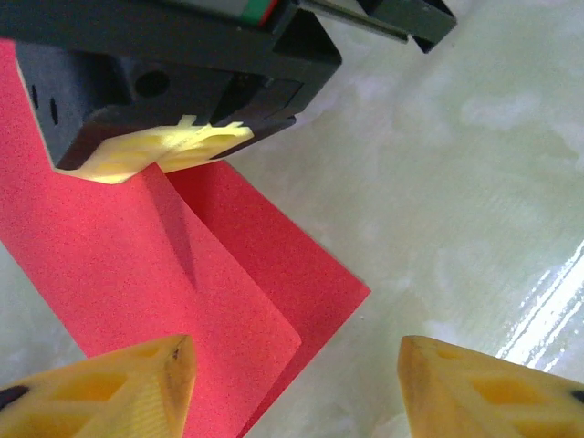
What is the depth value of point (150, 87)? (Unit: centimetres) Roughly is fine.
Around 6 centimetres.
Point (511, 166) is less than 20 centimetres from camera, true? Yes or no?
Yes.
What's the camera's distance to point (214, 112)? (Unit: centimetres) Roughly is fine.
About 8 centimetres from the camera.
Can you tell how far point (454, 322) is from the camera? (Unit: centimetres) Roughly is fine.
Approximately 13 centimetres.
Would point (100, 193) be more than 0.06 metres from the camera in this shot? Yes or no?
Yes.
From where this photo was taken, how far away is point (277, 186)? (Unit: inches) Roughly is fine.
It's 6 inches away.
